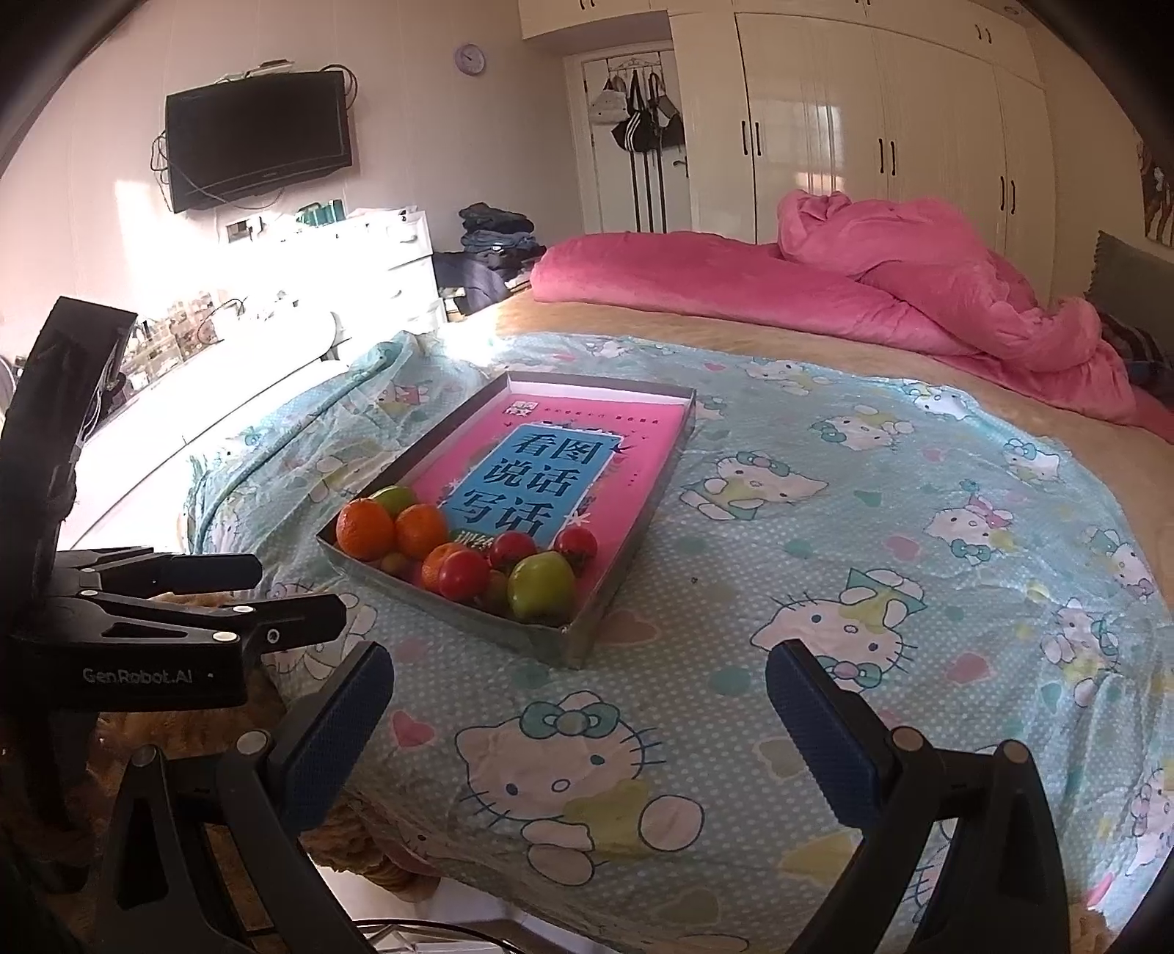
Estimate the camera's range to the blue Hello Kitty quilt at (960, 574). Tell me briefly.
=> It's roughly 25.2 centimetres from the lens.
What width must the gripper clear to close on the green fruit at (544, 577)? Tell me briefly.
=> It's about 3.8 centimetres across.
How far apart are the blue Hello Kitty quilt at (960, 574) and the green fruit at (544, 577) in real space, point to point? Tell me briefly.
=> Best guess: 31.0 centimetres.
